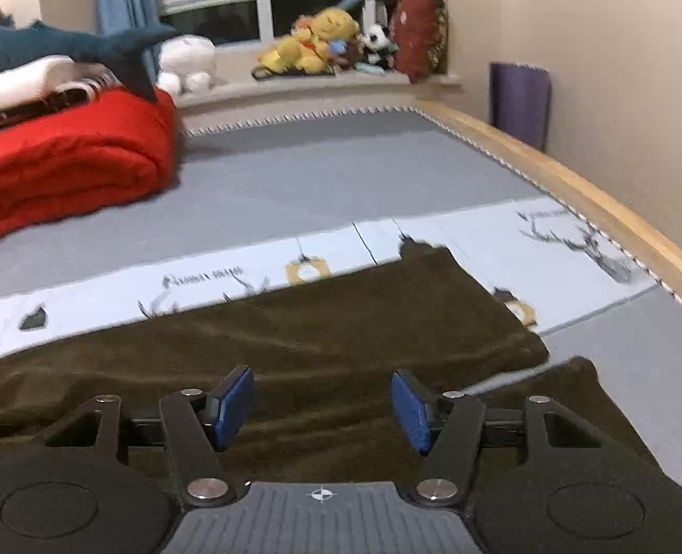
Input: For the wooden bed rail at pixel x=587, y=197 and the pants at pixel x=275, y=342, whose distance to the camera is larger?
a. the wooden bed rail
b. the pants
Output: a.
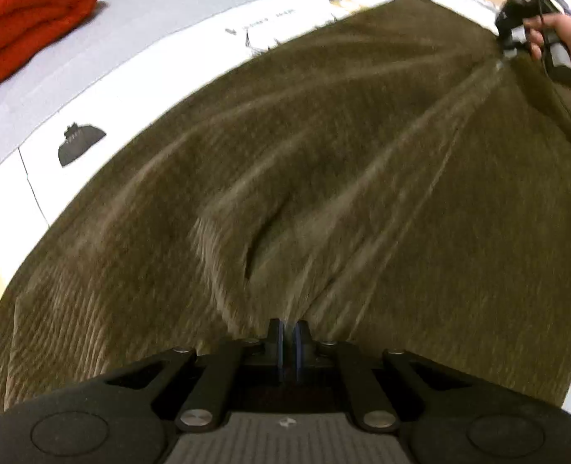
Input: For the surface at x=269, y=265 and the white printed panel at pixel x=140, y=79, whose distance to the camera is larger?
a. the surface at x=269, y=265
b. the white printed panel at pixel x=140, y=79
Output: b.
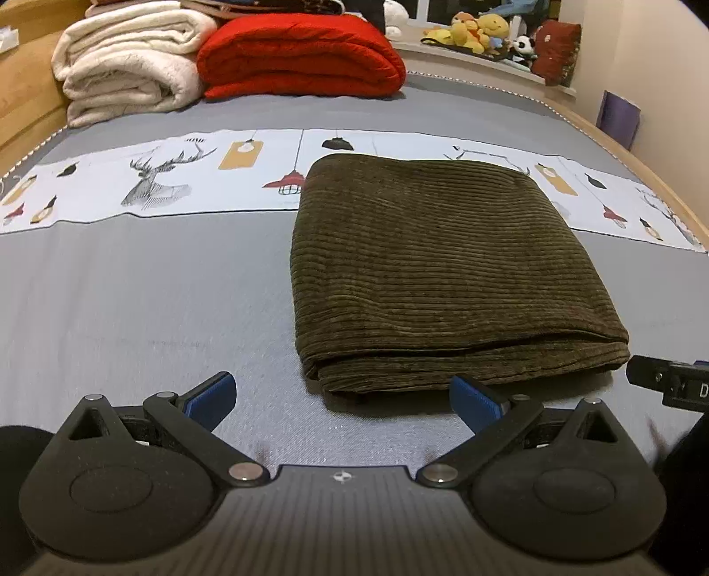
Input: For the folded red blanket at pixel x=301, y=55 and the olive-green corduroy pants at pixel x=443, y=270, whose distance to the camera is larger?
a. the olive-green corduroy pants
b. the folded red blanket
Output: b.
